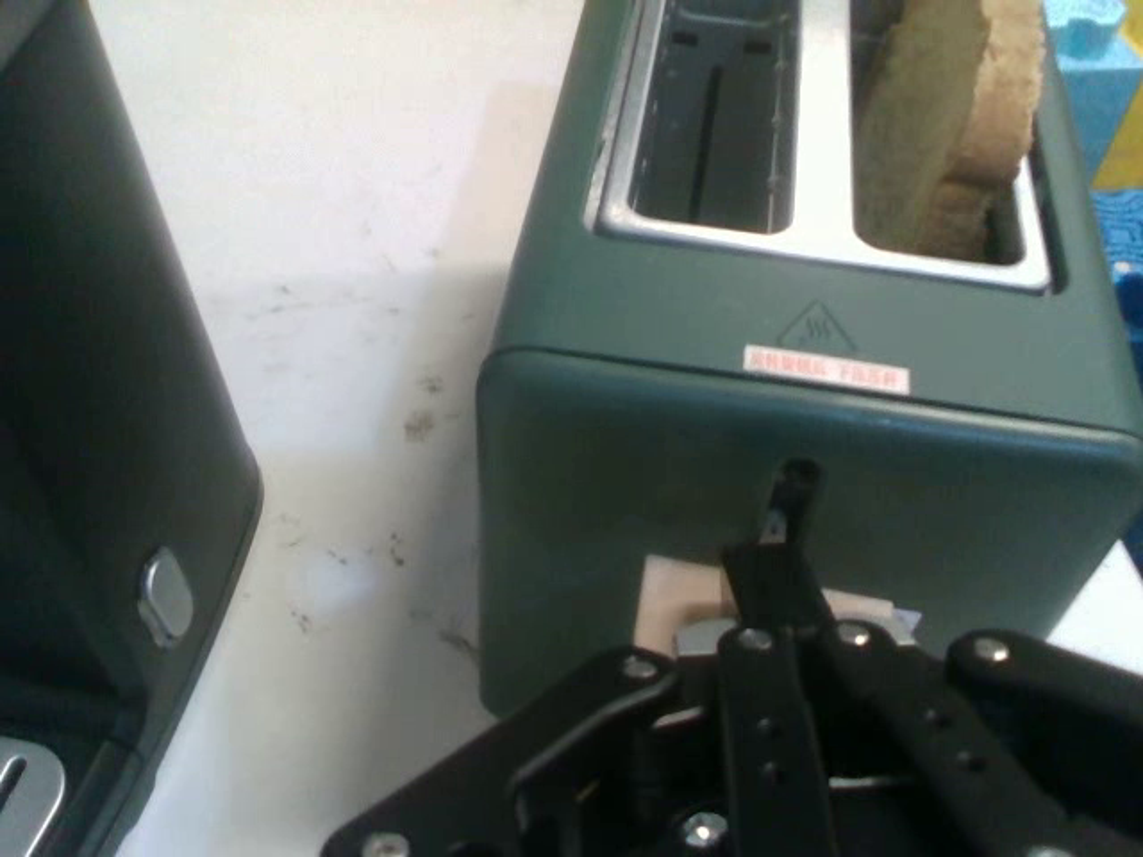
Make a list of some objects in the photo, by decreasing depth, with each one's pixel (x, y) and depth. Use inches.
- bread slice: [943, 120]; 9.8 in
- green toaster: [695, 316]; 8.2 in

